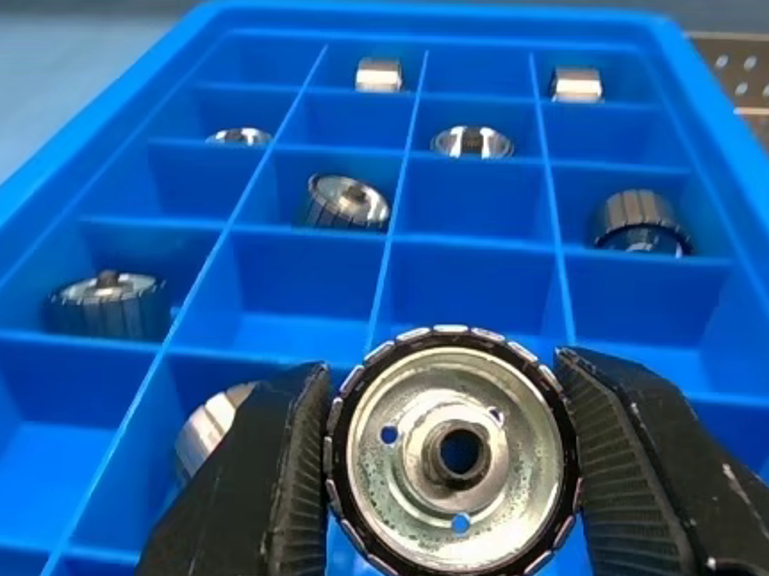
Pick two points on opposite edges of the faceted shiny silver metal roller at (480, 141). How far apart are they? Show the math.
Physical span ≈ 3.2 cm
Edge pixels: (434, 139), (511, 143)
Span in pixels = √((511 − 434)² + (143 − 139)²) = 77 px
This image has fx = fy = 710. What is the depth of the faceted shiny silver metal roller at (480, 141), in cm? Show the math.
Depth = focal length × physical span / span in pixels = 710 × 3.2 / 77 = 29.5 cm
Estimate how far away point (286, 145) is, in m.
0.264
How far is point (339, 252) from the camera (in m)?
0.223
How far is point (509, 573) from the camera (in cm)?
8.7
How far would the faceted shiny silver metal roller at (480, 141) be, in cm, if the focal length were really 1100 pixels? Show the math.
Depth = focal length × physical span / span in pixels = 1100 × 3.2 / 77 = 45.7 cm
